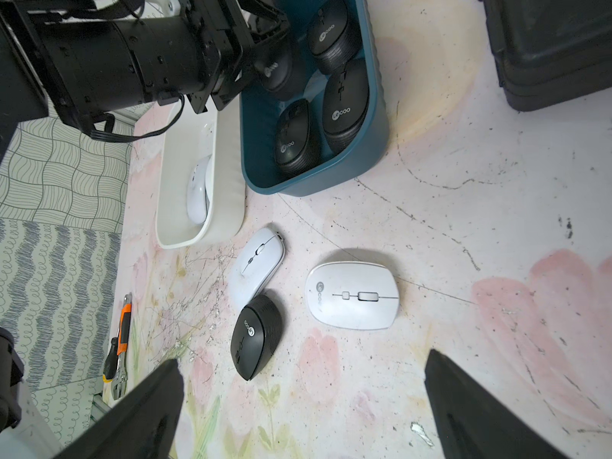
Q: how far left-right is the white mouse located at 199,190 relative to the hand
Use cm. Tell me briefly.
A: 17.2 centimeters left or so.
Q: Please say distance from gripper finger tip until the white storage box located at 231,178. Use cm. Tell me briefly.
A: Close to 30.5 centimeters.
